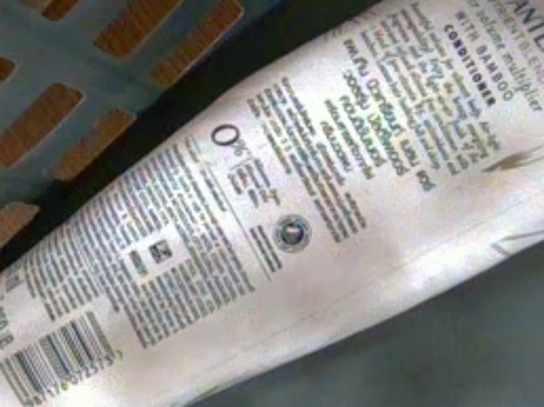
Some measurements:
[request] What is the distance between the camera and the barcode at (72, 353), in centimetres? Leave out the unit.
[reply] 15.2
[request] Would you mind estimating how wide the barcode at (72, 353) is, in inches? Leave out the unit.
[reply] 0.5
